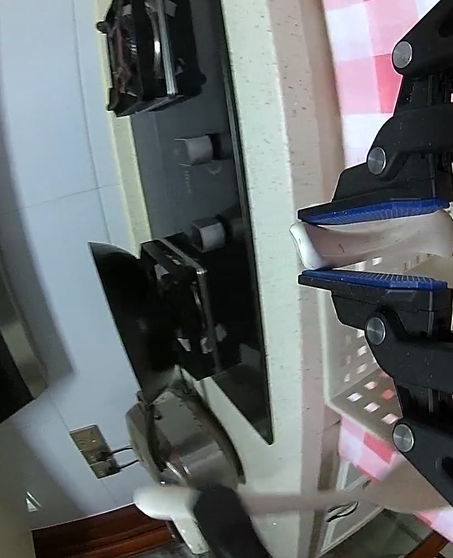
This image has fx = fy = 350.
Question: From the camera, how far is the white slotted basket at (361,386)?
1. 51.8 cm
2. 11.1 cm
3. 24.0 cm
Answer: 3.

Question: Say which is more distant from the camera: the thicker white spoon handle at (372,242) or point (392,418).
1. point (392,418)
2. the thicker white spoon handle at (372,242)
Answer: 1.

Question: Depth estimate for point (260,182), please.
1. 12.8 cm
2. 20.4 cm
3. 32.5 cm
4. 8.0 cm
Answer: 3.

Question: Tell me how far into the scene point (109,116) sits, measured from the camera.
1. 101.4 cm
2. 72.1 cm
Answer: 2.

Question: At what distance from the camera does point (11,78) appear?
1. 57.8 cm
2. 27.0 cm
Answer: 1.

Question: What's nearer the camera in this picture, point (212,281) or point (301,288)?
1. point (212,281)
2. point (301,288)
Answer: 2.

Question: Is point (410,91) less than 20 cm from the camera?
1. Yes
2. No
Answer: 1.

